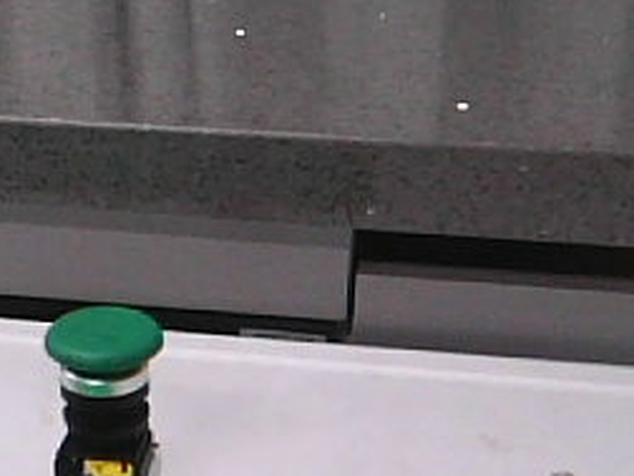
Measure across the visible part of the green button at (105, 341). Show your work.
Physical span ≈ 3.7 cm
Edge pixels: (46, 341), (162, 341)
Apparent span = 162 - 46 = 116 px
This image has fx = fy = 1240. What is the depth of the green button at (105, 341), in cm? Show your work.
Distance = focal length × physical span / apparent span = 1240 × 3.7 / 116 = 39.6 cm
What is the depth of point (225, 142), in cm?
51.0
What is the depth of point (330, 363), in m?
0.54
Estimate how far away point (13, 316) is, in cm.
58.8
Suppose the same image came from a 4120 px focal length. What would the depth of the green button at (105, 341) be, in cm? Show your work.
Distance = focal length × physical span / apparent span = 4120 × 3.7 / 116 = 131.4 cm
